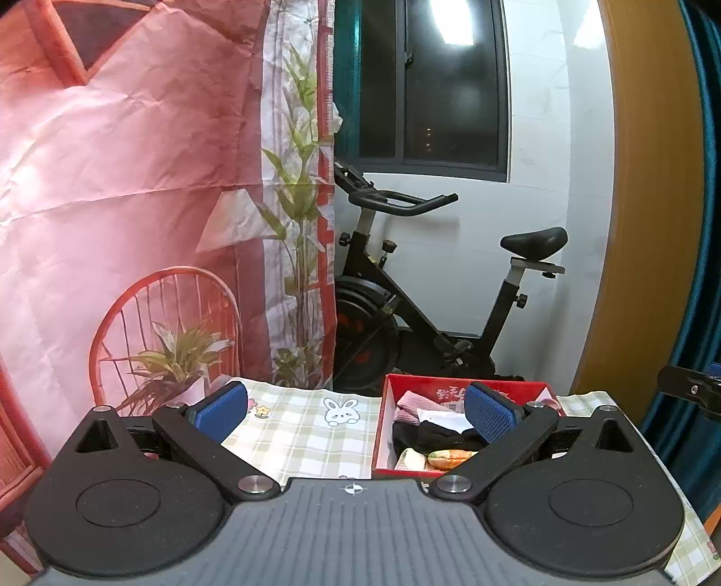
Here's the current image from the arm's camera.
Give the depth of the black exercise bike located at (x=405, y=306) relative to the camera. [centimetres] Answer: about 128.9 centimetres
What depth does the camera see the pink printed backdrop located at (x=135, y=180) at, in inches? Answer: about 17.3 inches
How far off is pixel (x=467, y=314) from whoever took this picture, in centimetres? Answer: about 147.7 centimetres
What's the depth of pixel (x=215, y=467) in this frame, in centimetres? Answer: about 6.4 centimetres
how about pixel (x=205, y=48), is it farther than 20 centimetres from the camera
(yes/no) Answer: yes
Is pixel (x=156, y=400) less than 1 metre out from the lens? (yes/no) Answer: yes
